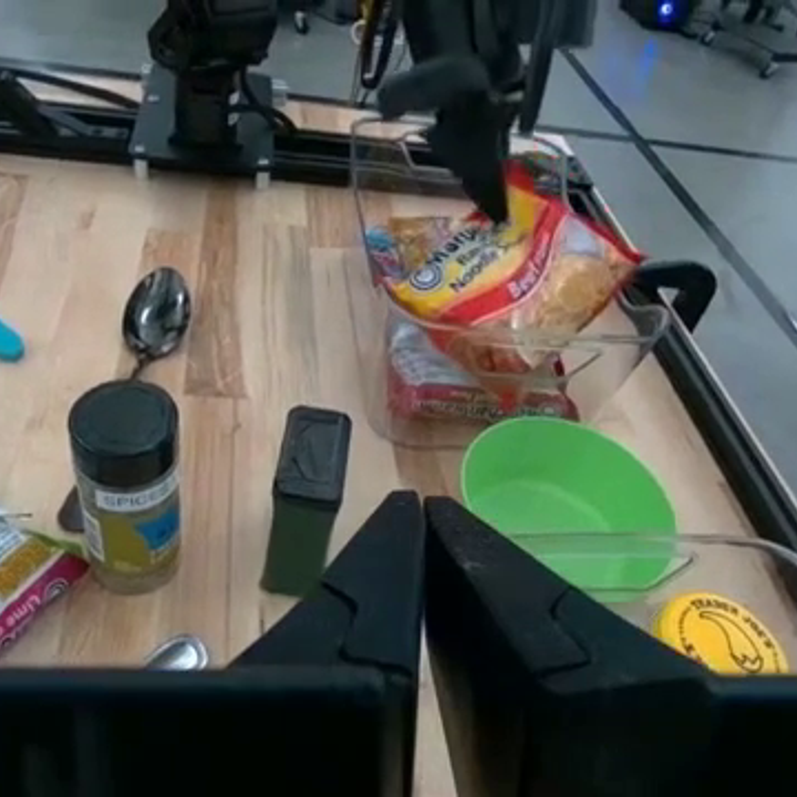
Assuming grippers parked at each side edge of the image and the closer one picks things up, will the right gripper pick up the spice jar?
no
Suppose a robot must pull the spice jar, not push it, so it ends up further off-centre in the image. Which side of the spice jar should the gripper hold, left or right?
left
